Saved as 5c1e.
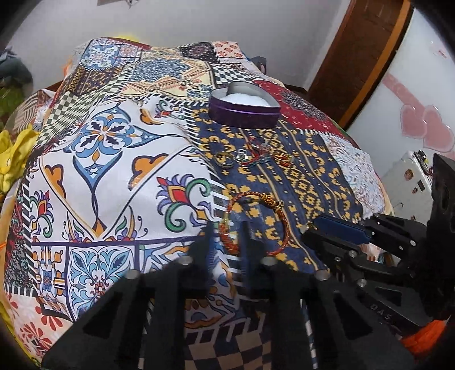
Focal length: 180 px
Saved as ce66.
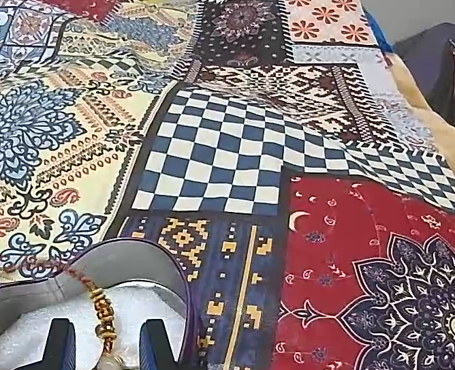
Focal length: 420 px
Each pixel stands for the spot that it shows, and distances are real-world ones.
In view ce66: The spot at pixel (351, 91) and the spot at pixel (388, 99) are 46 millimetres apart.
